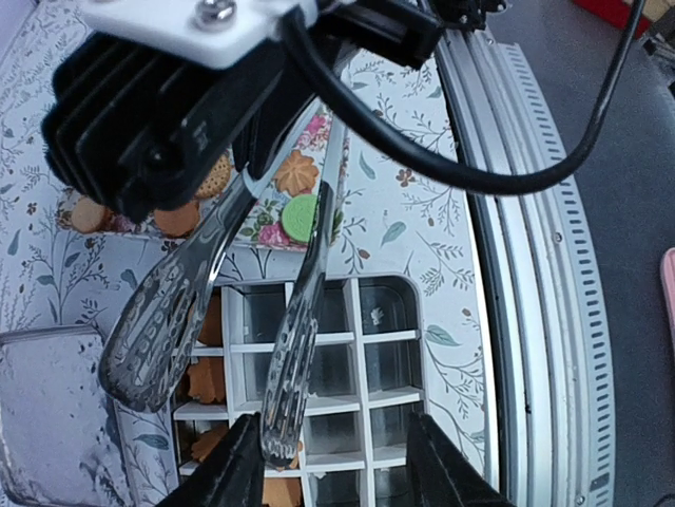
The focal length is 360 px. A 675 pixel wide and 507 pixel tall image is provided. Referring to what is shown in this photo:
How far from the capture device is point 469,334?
11.50 inches

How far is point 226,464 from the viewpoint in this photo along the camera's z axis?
0.066 meters

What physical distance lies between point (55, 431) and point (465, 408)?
38.4cm

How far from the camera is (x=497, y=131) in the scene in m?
0.354

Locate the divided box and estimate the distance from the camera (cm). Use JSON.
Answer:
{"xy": [360, 375], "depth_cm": 23.0}

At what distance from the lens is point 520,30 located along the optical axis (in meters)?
0.416

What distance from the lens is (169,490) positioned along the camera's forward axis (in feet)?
0.790

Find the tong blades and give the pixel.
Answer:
[295, 337]

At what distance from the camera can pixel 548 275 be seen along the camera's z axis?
0.310 metres

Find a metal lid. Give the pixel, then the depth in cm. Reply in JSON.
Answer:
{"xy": [53, 412], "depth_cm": 24.8}

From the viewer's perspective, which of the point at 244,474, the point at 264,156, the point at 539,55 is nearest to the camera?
the point at 244,474

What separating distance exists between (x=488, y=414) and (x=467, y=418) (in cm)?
2.1

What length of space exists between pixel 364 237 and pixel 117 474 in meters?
0.316

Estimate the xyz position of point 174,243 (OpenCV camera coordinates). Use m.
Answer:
(-0.145, -0.005, 0.304)

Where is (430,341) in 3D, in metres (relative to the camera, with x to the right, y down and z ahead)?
(0.081, 0.078, 0.289)

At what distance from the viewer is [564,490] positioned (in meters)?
0.247

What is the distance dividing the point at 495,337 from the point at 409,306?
11.3 cm

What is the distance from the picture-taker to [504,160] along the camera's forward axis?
0.344 m

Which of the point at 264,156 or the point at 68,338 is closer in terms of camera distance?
the point at 264,156

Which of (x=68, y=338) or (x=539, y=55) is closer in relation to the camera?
(x=68, y=338)
